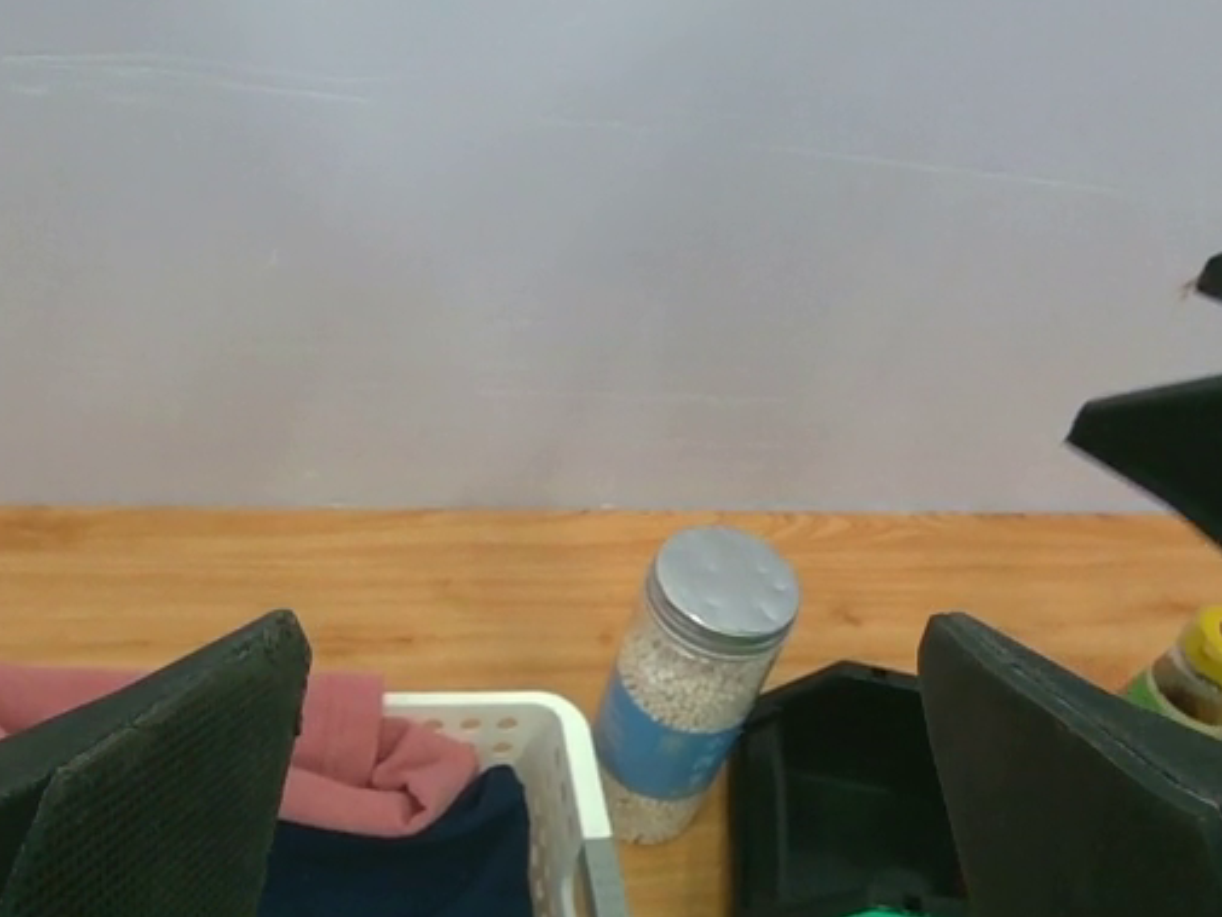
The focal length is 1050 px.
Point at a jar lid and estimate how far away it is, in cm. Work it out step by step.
Pixel: (722, 579)
Endpoints: (649, 587), (797, 587)
Apparent span = 797 - 649 = 148 px
Actual span ≈ 5.8 cm
Depth = focal length · actual span / apparent span = 1050 · 5.8 / 148 = 41.1 cm
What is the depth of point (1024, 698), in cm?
11.3
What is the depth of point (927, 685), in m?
0.15
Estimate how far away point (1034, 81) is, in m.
0.50
